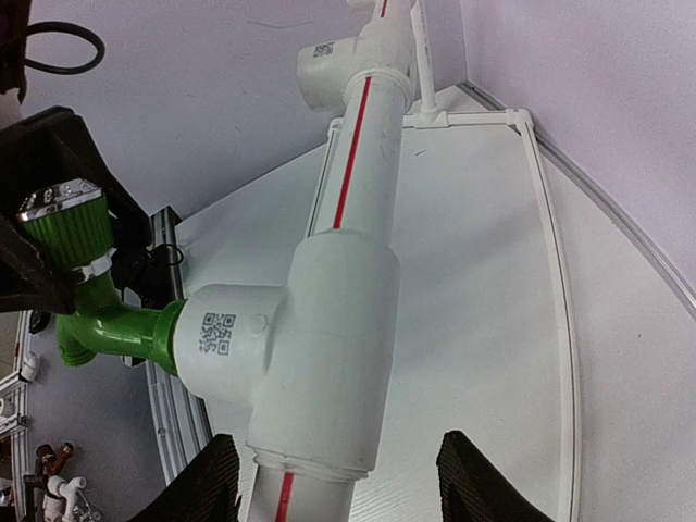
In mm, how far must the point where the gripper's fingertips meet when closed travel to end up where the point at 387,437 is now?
383

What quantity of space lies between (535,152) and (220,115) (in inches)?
23.03

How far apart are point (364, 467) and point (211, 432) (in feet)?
1.682

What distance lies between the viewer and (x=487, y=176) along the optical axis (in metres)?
0.602

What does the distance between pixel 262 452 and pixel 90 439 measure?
68.9cm

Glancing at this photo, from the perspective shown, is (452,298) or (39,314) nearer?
(452,298)

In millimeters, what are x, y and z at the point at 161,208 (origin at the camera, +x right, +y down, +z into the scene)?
(-390, -118, 751)

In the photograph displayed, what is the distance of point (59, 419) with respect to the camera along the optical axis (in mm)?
570

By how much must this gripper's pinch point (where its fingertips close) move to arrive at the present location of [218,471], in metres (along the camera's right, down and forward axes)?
(-0.029, -0.006, -0.025)

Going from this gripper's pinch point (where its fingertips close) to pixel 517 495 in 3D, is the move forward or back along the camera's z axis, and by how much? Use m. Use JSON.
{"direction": "back", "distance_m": 0.032}

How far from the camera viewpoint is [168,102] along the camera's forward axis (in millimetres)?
591

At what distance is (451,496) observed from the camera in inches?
3.22

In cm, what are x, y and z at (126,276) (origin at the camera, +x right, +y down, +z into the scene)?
(-36.0, 2.4, 56.4)

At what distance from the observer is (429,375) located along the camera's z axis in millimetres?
461

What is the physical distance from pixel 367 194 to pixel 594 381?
0.457 metres

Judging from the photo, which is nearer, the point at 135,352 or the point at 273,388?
the point at 273,388

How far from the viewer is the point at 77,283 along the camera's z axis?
0.112 metres

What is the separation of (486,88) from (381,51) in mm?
732

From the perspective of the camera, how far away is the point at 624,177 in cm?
47.5

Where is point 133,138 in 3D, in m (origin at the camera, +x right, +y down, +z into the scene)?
(-0.391, -0.234, 0.610)

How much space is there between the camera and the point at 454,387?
44.3 cm

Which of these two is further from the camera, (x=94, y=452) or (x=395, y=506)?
(x=94, y=452)

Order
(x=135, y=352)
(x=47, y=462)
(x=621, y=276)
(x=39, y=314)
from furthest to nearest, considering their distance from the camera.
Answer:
(x=39, y=314)
(x=47, y=462)
(x=621, y=276)
(x=135, y=352)

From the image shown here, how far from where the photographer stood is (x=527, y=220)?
1.762 ft

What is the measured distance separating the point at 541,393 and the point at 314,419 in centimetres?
43.6

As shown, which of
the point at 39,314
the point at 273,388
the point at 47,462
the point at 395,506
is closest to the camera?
the point at 273,388

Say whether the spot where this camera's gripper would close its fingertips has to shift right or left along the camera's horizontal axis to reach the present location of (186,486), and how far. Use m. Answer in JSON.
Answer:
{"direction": "left", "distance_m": 0.033}
